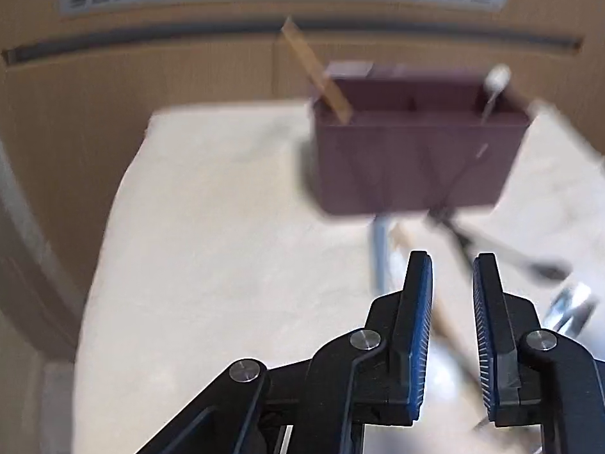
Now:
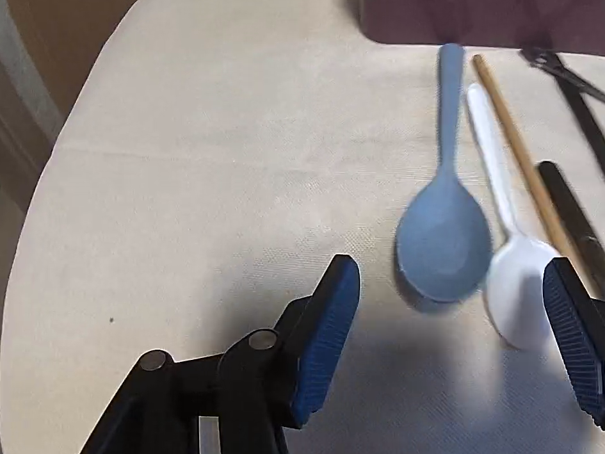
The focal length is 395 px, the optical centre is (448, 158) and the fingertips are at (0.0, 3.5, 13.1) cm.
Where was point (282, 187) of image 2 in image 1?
[277, 325]
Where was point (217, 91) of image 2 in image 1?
[221, 260]
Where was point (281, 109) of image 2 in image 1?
[267, 272]
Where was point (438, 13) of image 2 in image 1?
[369, 199]
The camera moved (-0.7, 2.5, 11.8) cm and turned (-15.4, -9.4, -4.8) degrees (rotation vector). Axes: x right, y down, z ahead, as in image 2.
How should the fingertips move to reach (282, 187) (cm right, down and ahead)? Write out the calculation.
Match in image 1: (277, 325)
Lens distortion: too large to triangulate
Depth ~ 15.7 cm
Right of the camera ~ -7.1 cm
Down from the camera ~ 1.2 cm
Offset = (right, down, depth) - fingertips = (-7.1, 1.2, 15.7) - (0.0, 3.5, 13.1) = (-7.1, -2.3, 2.6) cm
Would the fingertips close on that exact spot? no
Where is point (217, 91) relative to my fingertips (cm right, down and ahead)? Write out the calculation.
Match in image 1: (221, 260)
Lens distortion: too large to triangulate
Depth ~ 18.5 cm
Right of the camera ~ -12.5 cm
Down from the camera ~ -3.6 cm
Offset = (right, down, depth) - fingertips = (-12.5, -3.6, 18.5) - (0.0, 3.5, 13.1) = (-12.5, -7.1, 5.4) cm
Would the fingertips close on that exact spot? no
